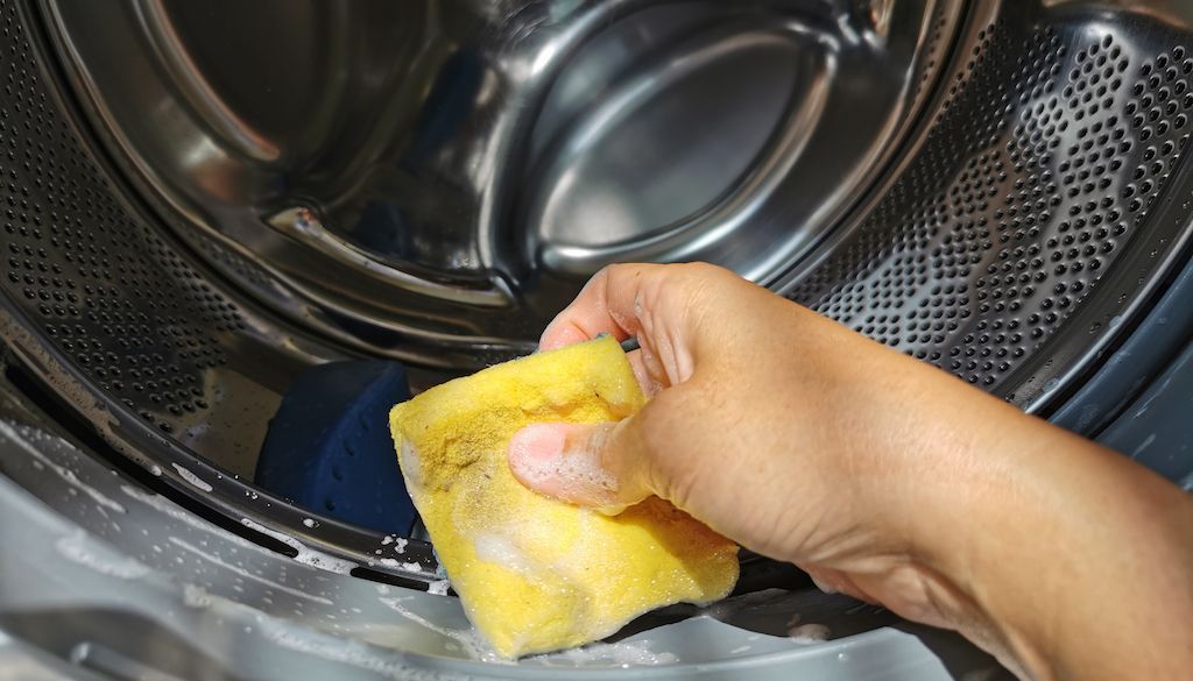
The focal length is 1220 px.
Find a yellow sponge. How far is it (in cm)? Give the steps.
Pixel: (536, 533)
Endpoints: (433, 388), (643, 612)
Size in pixels = √((643 − 433)² + (612 − 388)²) = 307 px
Physical size ≈ 9.5 cm
Depth = focal length × physical size ÷ size in pixels = 1220 × 9.5 ÷ 307 = 37.8 cm
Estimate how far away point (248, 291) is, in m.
0.510
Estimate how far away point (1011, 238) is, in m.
0.465
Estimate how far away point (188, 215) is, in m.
0.499
